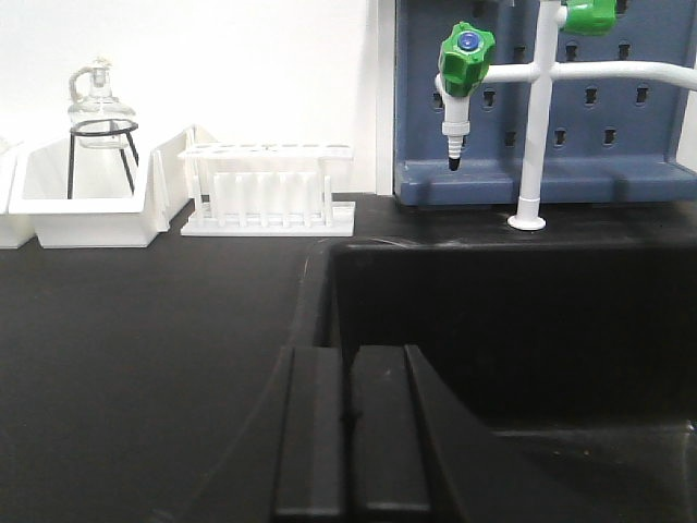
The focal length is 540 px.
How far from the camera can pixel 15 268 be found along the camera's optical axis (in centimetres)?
61.0

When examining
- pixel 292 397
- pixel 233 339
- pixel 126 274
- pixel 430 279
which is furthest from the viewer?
pixel 430 279

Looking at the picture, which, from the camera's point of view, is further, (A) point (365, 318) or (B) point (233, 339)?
(A) point (365, 318)

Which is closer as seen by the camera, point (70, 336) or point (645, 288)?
point (70, 336)

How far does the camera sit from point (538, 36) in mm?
587

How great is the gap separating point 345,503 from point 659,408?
30.20 inches

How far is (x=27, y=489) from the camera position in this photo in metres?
0.321

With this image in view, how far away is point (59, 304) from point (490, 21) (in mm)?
608

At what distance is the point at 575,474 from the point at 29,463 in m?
0.564

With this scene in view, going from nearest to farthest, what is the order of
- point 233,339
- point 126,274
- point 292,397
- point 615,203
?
point 292,397
point 233,339
point 126,274
point 615,203

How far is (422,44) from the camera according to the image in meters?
0.728

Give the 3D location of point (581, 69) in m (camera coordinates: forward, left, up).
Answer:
(0.589, -0.251, 0.189)

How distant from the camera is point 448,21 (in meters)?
0.713

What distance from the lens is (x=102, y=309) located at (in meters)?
0.517

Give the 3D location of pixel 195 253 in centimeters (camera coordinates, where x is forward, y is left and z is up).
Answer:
(62.8, 17.8, -1.2)

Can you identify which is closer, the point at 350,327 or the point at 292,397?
the point at 292,397

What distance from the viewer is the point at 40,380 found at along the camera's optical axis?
0.418m

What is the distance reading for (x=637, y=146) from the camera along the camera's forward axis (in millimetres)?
777

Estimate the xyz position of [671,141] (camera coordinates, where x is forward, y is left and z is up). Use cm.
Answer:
(76.9, -45.5, 14.4)

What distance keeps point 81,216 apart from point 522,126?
59.0cm

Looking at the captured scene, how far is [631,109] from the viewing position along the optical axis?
2.484ft

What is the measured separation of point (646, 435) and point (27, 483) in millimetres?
679

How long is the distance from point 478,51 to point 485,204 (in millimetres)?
329
